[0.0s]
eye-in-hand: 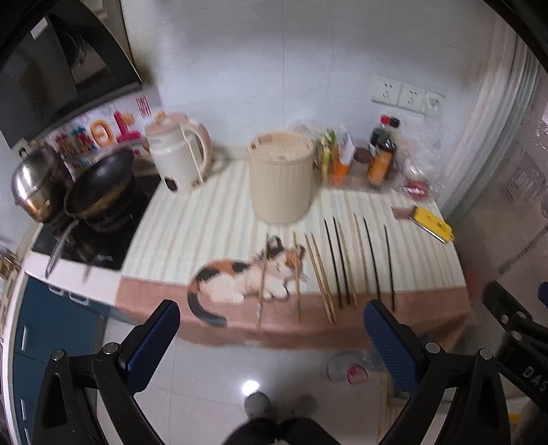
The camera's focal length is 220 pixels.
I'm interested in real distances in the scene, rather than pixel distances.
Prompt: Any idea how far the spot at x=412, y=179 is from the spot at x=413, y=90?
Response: Roughly 0.328 m

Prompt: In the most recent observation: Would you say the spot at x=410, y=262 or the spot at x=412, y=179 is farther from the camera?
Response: The spot at x=412, y=179

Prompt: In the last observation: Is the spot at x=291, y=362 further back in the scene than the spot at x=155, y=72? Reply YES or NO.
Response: YES

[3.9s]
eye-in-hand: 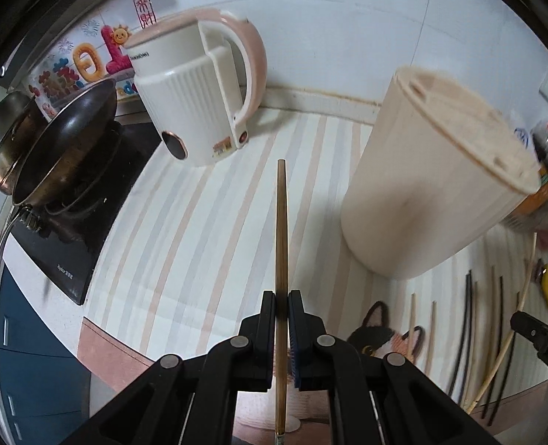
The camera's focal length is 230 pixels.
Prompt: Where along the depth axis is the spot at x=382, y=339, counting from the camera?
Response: Roughly 0.224 m

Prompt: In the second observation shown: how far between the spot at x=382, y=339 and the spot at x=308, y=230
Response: Roughly 0.171 m

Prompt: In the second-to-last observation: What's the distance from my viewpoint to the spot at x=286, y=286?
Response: Roughly 0.471 m

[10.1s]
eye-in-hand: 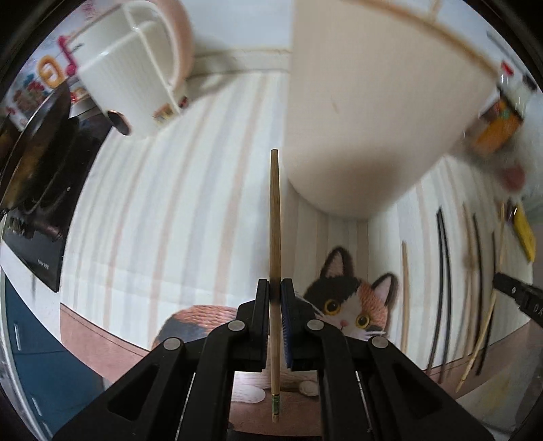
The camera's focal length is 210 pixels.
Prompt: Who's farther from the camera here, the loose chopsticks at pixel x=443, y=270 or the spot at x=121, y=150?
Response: The spot at x=121, y=150

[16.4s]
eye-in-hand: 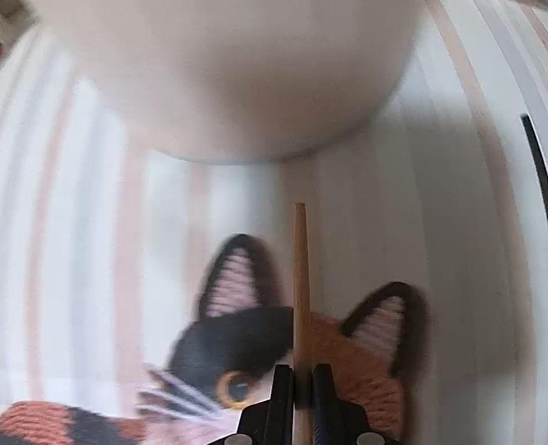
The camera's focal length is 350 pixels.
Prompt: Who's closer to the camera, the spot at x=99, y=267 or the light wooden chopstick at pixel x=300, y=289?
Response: The light wooden chopstick at pixel x=300, y=289

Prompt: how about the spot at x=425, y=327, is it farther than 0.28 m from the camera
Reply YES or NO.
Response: NO

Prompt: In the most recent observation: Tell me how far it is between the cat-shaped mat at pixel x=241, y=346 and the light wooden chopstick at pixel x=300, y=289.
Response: Roughly 0.035 m

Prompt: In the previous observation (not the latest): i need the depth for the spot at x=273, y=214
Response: Roughly 0.135 m

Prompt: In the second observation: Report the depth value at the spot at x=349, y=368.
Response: Roughly 0.058 m

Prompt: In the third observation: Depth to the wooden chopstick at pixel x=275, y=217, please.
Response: Roughly 0.134 m

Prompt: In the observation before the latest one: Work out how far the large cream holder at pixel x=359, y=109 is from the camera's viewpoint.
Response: Roughly 0.098 m

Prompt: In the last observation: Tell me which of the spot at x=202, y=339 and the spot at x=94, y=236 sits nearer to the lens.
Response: The spot at x=202, y=339

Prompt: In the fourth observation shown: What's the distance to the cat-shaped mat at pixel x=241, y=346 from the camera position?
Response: Roughly 0.136 m

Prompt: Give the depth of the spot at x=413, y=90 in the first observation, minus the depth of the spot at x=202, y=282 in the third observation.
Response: 0.332 m

